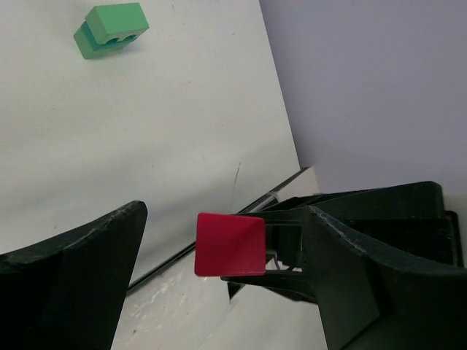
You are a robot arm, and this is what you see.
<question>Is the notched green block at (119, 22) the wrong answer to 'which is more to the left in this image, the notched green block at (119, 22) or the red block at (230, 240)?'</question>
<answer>no</answer>
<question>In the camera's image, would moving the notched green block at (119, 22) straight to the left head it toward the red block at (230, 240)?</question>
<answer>no</answer>
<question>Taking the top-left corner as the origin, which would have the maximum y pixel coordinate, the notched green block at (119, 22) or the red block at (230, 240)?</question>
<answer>the red block</answer>
